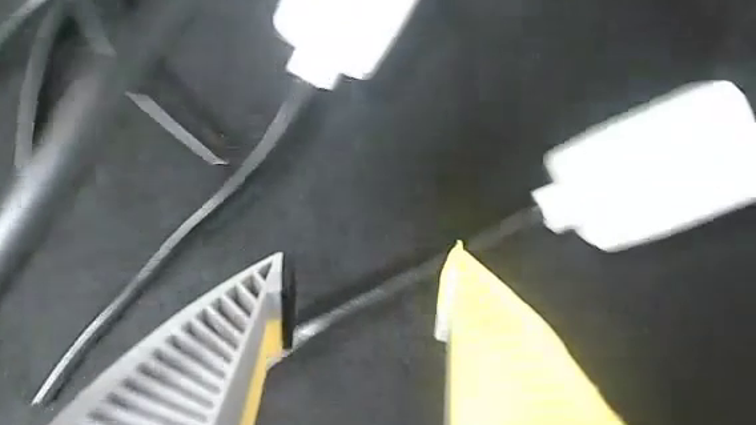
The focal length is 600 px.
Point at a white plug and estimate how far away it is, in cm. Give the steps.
Position in the image: (666, 167)
Edge pixels: (626, 113), (674, 232)
Size in pixels = √((674 - 626)² + (232 - 113)²) = 128 px
Actual size ≈ 3.3 cm
Depth = focal length · actual size / size in pixels = 600 · 3.3 / 128 = 15.5 cm
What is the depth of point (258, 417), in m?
0.189
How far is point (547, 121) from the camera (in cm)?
18.1
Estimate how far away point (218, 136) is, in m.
0.186
